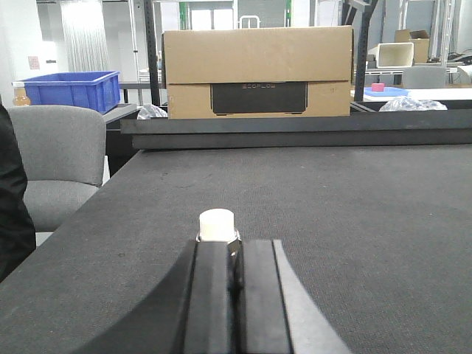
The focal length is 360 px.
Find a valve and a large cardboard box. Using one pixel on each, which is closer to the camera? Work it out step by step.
Valve: at (217, 223), depth ~ 34.6 cm
Large cardboard box: at (256, 71), depth ~ 87.2 cm
Comparison: 34.6 < 87.2
Answer: valve
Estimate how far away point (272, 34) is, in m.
0.860
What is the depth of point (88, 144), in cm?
108.1
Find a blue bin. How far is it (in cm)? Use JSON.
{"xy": [74, 88], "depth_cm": 136.4}
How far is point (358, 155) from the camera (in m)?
0.827
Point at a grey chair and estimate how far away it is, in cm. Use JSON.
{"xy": [54, 158], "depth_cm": 110.6}
